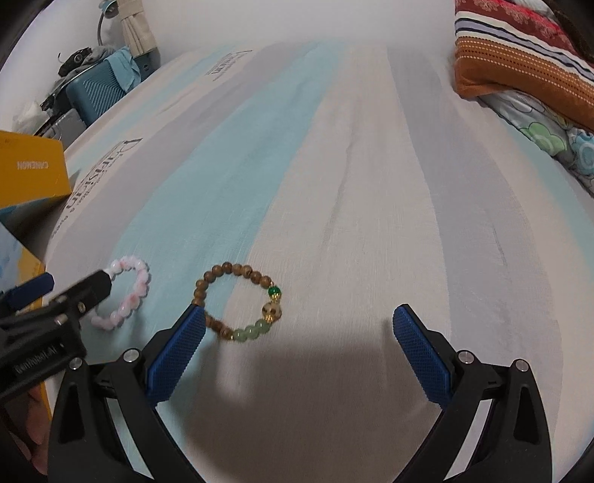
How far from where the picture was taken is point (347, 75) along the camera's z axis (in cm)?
43.5

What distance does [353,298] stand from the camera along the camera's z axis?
0.144 m

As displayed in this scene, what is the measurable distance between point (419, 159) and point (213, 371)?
288mm

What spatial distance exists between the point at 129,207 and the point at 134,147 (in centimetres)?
20.7

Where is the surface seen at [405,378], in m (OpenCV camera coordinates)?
(0.064, 0.080, 0.109)

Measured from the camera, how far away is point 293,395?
0.110 m

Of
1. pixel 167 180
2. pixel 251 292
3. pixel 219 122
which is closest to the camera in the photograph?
pixel 251 292

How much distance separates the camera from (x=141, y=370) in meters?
0.057

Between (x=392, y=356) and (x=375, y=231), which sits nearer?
(x=392, y=356)

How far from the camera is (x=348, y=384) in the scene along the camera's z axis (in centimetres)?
11.1

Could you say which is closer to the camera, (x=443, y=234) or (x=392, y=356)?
(x=392, y=356)

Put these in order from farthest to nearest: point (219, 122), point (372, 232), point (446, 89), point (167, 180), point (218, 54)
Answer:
1. point (218, 54)
2. point (446, 89)
3. point (219, 122)
4. point (167, 180)
5. point (372, 232)

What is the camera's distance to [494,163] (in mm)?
237

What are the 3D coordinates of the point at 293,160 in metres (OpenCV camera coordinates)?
(-0.004, -0.088, 0.242)

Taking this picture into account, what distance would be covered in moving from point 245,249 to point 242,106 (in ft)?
1.032

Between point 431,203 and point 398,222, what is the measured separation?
0.049 m

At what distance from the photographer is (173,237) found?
0.188 meters

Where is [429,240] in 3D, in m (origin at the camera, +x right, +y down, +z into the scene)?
(0.106, -0.001, 0.165)

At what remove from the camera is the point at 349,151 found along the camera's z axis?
247 mm

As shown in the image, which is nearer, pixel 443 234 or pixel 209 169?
pixel 443 234

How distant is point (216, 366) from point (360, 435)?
0.094m

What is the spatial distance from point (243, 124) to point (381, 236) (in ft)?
0.869

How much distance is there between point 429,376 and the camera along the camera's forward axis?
2.57 inches
